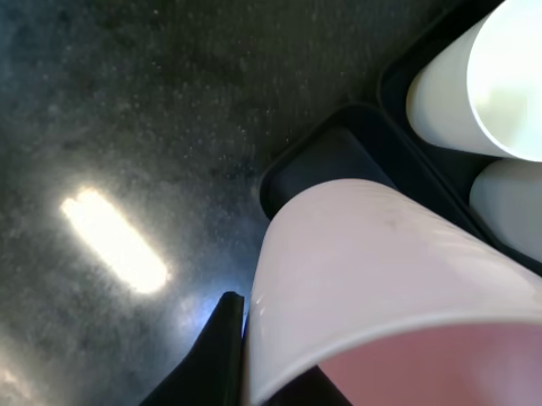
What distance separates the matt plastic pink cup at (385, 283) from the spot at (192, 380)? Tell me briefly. Approximately 40 millimeters.
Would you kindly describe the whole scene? A pale pink cup is close to the camera at the lower right, with dark gripper parts near its edge. Behind it, white cup-like items sit by a black tray-like item on a dark, speckled surface. Bright light reflects off the surface on the left.
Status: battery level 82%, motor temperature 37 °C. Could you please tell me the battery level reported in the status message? The reported battery level is 82%.
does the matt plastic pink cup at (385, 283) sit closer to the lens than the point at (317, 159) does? Yes
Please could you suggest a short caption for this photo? Pink cup close up above a dark surface
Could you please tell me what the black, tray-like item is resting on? It is resting on a dark, shiny, speckled surface.
